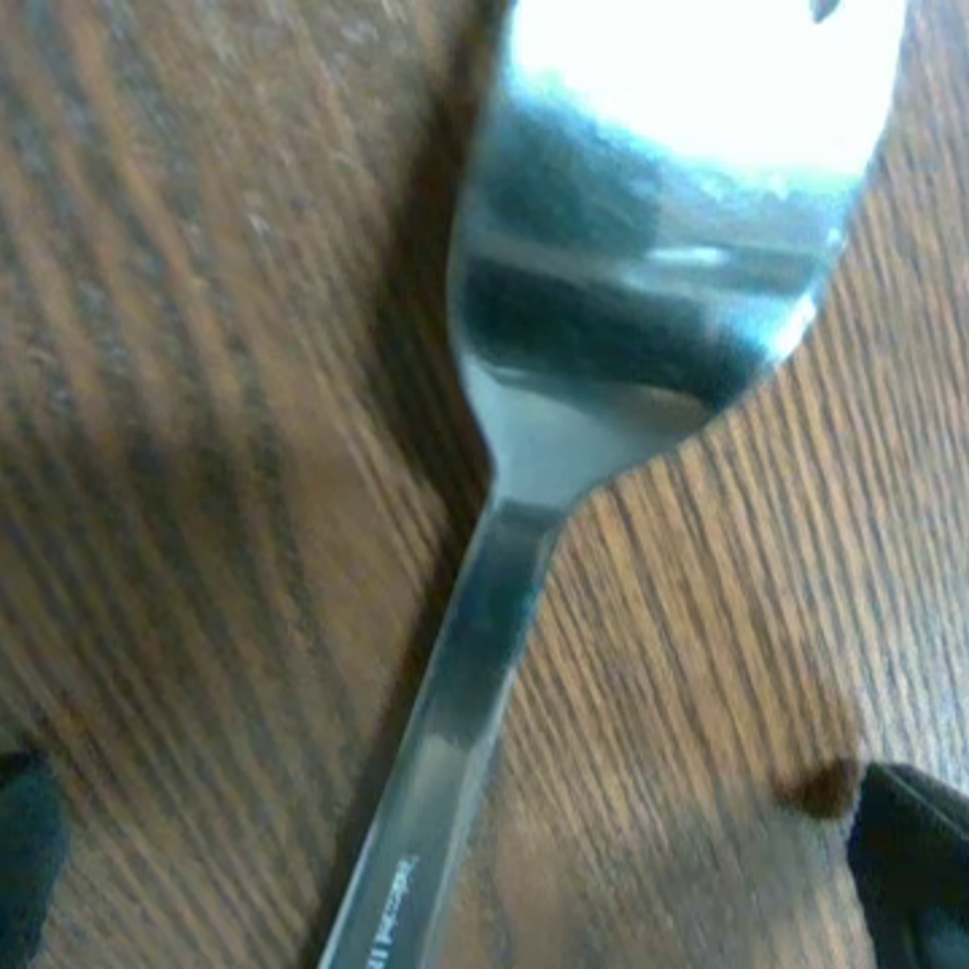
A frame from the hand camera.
how far is the thin metal utensil at (687, 111) off the gripper centerline, left or right? Measure in centimeters.
1.6 centimeters to the right.

For pointing straight at the thin metal utensil at (687, 111), is the needed shift up or down in the camera frame?
Up.

